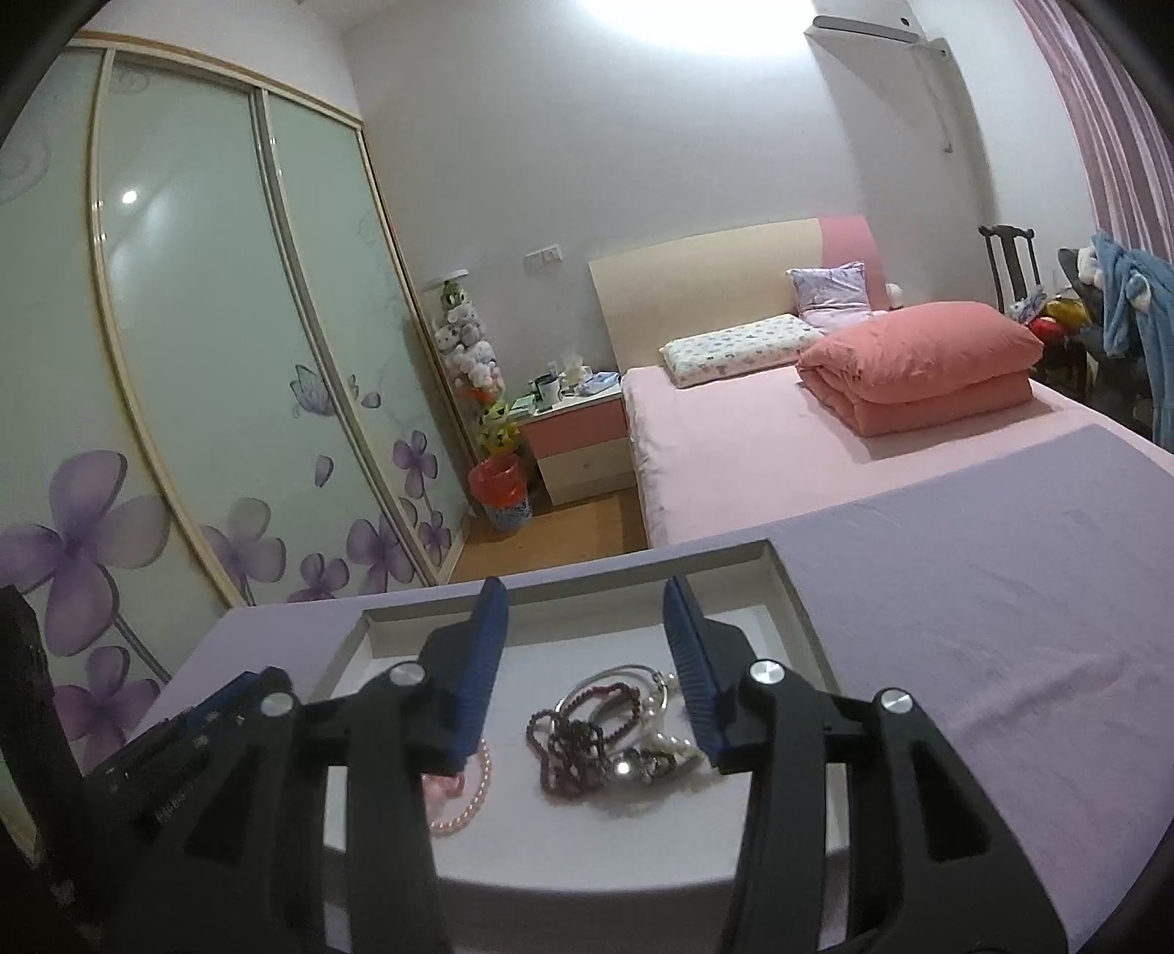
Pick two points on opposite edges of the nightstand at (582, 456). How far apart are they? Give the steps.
Real size ≈ 45.9 cm
Edge pixels: (567, 397), (592, 495)
Size in the image = sqrt((592 - 567)^2 + (495 - 397)^2) = 101 px
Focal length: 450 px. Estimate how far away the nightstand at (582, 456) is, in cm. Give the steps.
Depth = focal length * real size / size in the image = 450 * 45.9 / 101 = 204.5 cm
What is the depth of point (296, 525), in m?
1.072
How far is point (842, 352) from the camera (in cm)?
101.6
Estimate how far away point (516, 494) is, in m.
1.952
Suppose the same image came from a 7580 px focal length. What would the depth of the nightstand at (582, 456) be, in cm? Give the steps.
Depth = focal length * real size / size in the image = 7580 * 45.9 / 101 = 3444.8 cm
